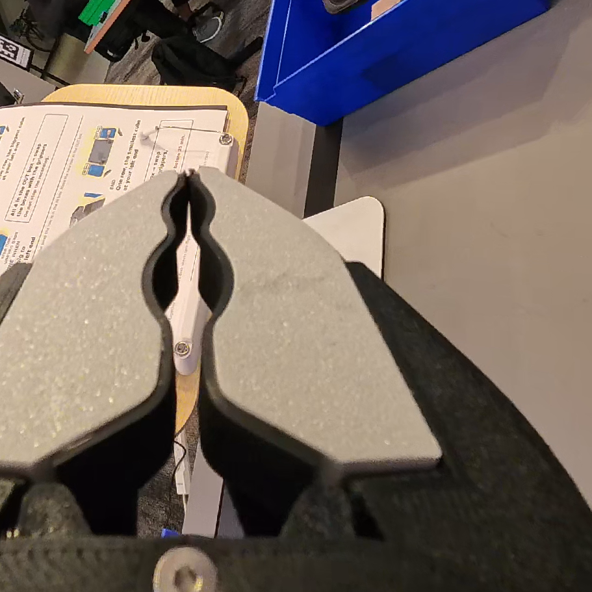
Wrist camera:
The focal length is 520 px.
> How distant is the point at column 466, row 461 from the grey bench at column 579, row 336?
About 13.8 inches.
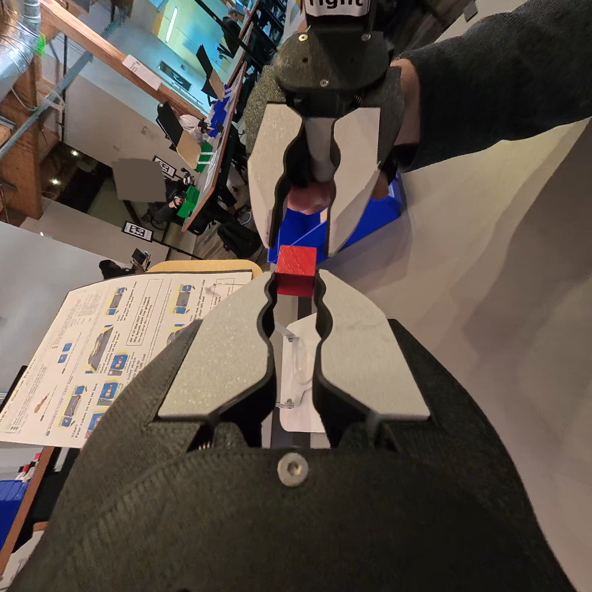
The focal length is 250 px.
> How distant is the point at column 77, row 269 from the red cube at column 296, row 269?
About 197.1 inches.
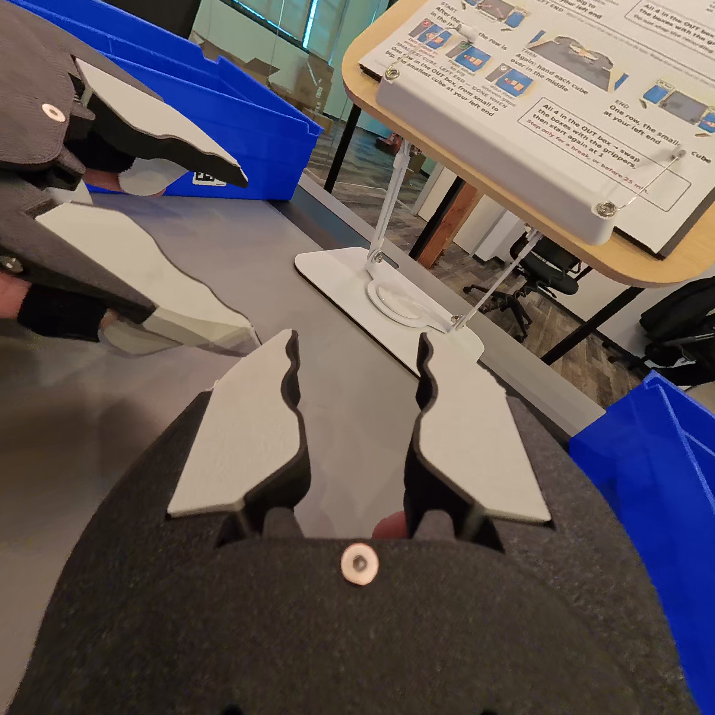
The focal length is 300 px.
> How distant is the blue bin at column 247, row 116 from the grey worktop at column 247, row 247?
About 5.2 inches.
